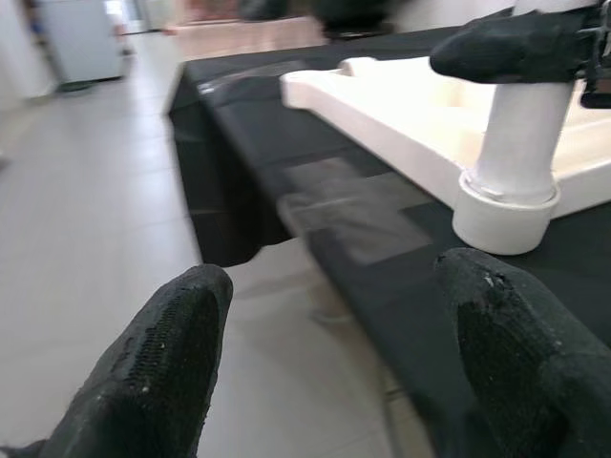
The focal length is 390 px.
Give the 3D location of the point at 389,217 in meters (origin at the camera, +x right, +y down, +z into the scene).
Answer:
(0.052, -0.009, 0.257)

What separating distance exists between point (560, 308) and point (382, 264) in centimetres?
15.1

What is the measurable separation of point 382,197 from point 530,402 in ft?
0.724

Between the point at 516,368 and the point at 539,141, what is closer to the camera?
the point at 516,368

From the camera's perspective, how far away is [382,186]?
290 mm

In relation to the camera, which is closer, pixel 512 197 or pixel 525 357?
pixel 525 357

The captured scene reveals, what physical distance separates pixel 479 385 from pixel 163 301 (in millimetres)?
65

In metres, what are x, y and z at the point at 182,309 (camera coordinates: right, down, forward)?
(-0.025, 0.016, 0.077)

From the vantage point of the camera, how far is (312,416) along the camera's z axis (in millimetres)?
821

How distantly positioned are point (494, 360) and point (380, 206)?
0.655ft

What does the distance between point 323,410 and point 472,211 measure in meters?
0.730

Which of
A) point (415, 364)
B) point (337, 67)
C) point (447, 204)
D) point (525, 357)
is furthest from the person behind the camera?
point (337, 67)

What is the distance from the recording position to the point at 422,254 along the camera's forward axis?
0.224 meters

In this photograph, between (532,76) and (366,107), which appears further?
(366,107)

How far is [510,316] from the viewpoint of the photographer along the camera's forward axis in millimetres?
70

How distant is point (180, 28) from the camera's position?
3.831ft

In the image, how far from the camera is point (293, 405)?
838 millimetres

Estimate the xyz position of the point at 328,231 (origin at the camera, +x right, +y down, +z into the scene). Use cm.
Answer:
(1.2, 0.0, 24.7)

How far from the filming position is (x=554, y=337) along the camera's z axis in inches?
2.47

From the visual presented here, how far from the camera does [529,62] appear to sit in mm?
167

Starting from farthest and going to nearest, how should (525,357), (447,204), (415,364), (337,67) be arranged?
(337,67) > (447,204) > (415,364) > (525,357)

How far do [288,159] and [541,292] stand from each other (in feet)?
0.918

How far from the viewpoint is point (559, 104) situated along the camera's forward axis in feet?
0.588
